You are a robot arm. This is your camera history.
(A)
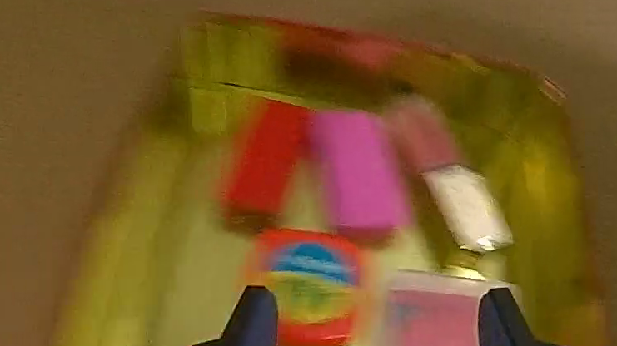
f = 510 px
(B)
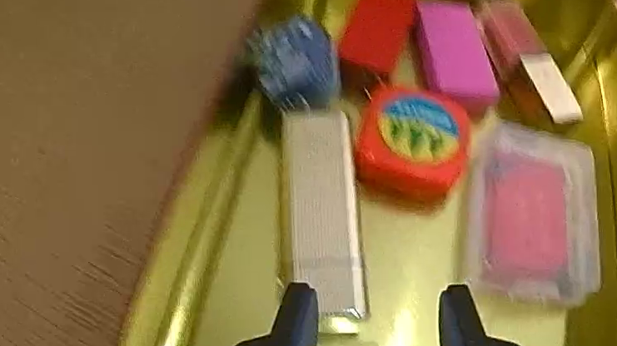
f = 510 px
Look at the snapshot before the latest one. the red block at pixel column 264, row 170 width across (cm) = 3.0
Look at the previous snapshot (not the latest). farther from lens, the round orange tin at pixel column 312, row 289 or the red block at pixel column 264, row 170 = red block
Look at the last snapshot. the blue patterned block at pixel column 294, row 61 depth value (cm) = 20.4
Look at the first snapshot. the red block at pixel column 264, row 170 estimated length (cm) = 6.6
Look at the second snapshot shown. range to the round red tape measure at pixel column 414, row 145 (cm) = 20.8
